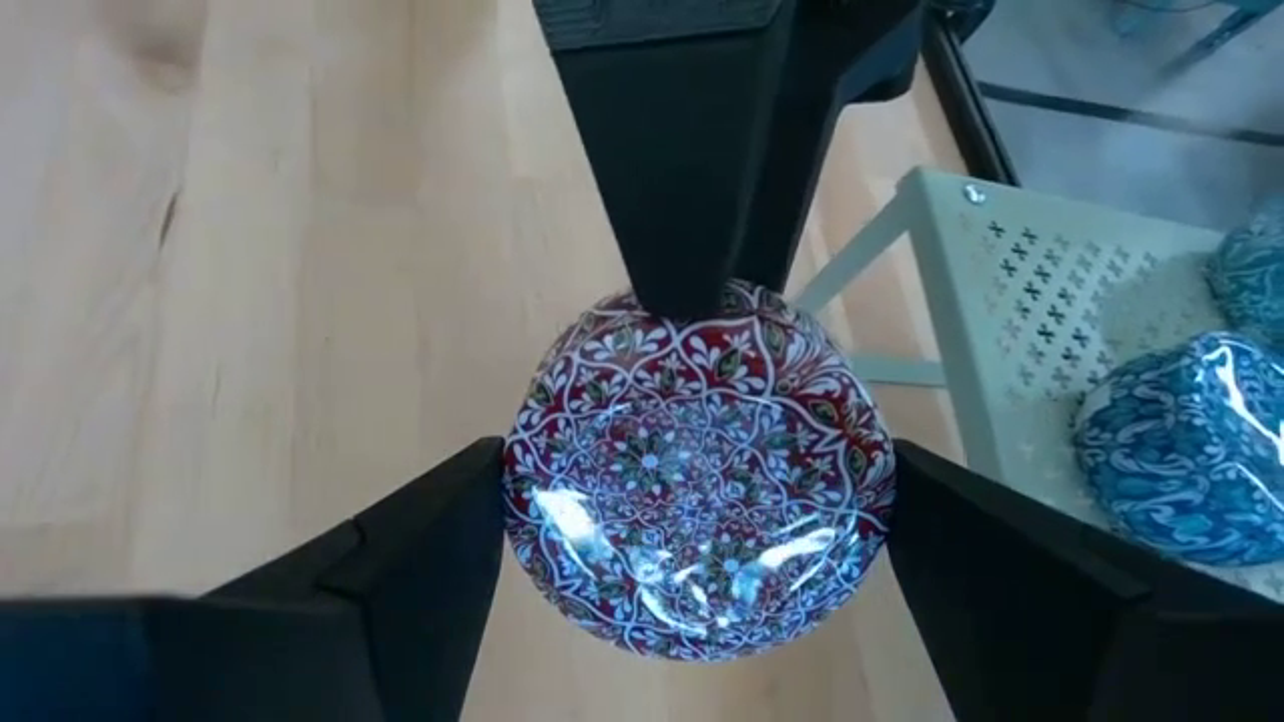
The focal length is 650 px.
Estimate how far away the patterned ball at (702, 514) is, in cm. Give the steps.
Real size ≈ 5.2 cm
Edges: (682, 323), (717, 658)
Size in the image = sqrt((717 - 682)^2 + (658 - 323)^2) = 337 px
Distance = focal length * real size / size in the image = 650 * 5.2 / 337 = 10.0 cm
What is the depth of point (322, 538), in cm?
7.0
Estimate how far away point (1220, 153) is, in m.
2.392
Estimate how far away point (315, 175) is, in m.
0.300
